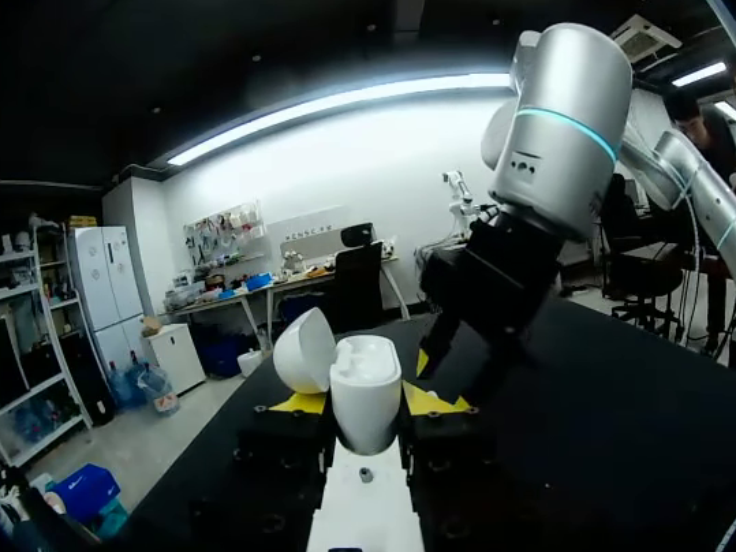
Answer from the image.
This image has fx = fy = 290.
(1) Give me the depth of the surface at x=275, y=79. Report lengths in meters.
Solution: around 2.47 meters
(2) Given the surface at x=369, y=247 and the surface at x=163, y=276, return the one farther from the camera.
Solution: the surface at x=163, y=276
(3) the camera and the surface at x=156, y=406 less than 1.3 meters apart?
Solution: no
(4) Need depth of the surface at x=452, y=224 from the camera. Report lengths in meters.
Solution: around 3.01 meters
(5) please estimate depth for the surface at x=228, y=70
Report lengths in meters.
Solution: around 2.34 meters
